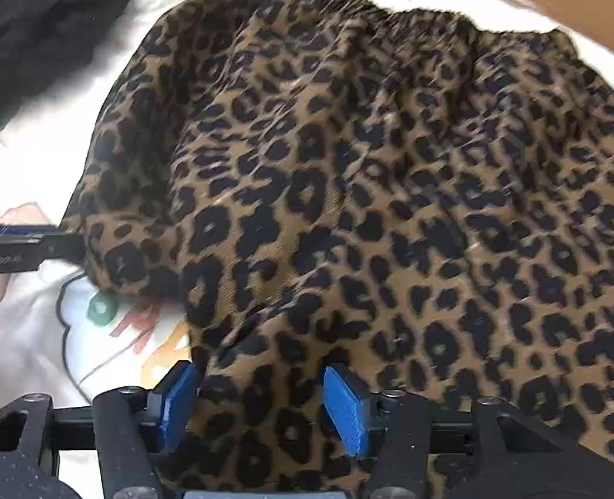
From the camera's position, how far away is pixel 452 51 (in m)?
0.30

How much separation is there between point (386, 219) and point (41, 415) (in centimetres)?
20.4

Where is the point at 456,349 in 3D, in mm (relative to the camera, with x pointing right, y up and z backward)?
(78, -51, -213)

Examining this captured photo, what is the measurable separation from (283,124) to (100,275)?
0.15 m

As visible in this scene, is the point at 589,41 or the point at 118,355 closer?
the point at 118,355

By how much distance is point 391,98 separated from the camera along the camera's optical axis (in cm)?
27.9

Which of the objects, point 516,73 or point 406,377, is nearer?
point 406,377

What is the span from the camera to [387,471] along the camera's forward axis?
63 millimetres

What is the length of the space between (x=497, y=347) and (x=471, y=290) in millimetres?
34

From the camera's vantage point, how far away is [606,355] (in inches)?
7.92

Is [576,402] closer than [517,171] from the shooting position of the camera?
Yes

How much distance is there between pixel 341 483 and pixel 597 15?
50.2 centimetres

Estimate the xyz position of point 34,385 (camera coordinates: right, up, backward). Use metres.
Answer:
(-0.177, -0.089, -0.236)

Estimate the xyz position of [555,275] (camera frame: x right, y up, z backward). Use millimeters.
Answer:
(147, -14, -227)

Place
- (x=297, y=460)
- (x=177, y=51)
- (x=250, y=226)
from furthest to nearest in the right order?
(x=177, y=51) > (x=250, y=226) > (x=297, y=460)

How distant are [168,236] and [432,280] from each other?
0.15 meters

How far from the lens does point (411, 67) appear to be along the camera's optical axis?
0.30 metres

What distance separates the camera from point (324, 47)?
328 mm

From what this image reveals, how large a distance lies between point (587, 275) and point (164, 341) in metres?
0.26

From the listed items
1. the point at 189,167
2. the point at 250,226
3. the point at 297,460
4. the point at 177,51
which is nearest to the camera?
the point at 297,460

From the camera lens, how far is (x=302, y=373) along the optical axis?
7.93 inches

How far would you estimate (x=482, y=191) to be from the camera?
0.25 meters

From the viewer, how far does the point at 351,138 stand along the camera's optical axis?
0.27 metres
